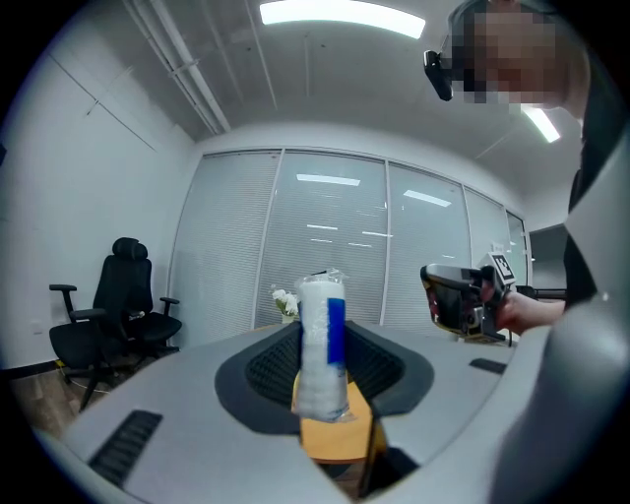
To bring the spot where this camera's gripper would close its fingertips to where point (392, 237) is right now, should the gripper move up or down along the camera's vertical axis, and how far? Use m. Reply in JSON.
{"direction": "up", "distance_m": 0.168}

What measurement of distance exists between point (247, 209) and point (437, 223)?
6.237 feet

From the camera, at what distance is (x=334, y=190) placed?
4.344 feet

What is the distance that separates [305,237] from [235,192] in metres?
0.859

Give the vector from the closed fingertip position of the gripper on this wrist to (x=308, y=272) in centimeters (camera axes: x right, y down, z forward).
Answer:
(-7.5, 13.0, 112.1)

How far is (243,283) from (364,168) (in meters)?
1.590

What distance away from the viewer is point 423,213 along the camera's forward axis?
1288 millimetres

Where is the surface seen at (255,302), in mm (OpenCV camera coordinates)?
(-518, 445, 1169)

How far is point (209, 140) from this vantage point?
1.415 meters

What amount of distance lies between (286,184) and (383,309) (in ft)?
4.709

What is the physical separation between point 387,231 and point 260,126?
6.172 feet

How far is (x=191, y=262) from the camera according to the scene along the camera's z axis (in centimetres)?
123.6

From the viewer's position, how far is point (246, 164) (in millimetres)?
1373

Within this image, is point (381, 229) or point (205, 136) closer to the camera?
point (381, 229)

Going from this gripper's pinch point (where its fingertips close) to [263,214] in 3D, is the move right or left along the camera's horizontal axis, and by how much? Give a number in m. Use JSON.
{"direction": "left", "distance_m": 0.494}

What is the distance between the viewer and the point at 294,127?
4.633 ft

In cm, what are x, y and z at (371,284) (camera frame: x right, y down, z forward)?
(46.8, 29.6, 120.4)

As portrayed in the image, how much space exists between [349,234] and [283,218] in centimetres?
61.0

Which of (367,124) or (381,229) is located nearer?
(381,229)

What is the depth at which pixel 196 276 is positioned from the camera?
1.220m

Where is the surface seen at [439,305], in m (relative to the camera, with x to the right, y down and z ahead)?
(0.211, 0.095, 0.204)

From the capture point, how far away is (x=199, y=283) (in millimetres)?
1211

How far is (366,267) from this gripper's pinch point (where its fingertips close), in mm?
1196

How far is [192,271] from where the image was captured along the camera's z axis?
1.225m
